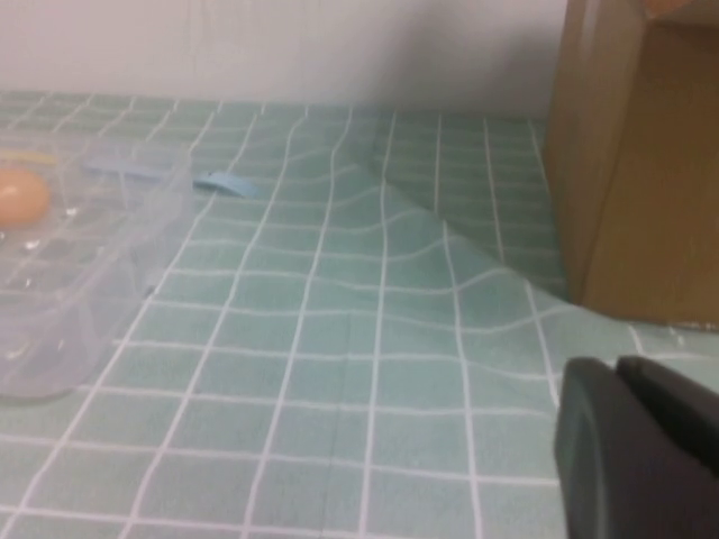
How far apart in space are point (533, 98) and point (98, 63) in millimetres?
488

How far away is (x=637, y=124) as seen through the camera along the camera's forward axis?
0.36 m

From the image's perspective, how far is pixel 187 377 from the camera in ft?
1.20

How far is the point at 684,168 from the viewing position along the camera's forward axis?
36.9 cm

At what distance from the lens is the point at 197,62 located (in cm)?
76.4

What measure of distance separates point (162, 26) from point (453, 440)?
0.60 metres

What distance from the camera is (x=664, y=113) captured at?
1.172ft

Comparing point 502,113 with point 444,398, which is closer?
point 444,398

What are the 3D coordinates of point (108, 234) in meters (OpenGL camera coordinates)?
(-0.175, 0.031, -0.495)

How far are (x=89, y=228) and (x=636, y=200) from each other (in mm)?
371

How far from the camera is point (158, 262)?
1.458 ft

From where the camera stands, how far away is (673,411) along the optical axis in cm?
9.5

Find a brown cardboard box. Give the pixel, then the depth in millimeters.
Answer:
(645, 168), 375 millimeters

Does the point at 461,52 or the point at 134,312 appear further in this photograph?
the point at 461,52

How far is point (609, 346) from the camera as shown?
0.38 metres

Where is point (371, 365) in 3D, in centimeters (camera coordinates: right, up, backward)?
(1.2, -4.9, -37.4)

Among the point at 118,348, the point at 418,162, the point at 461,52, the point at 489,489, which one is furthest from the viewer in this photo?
the point at 461,52

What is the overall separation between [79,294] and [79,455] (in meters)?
0.08
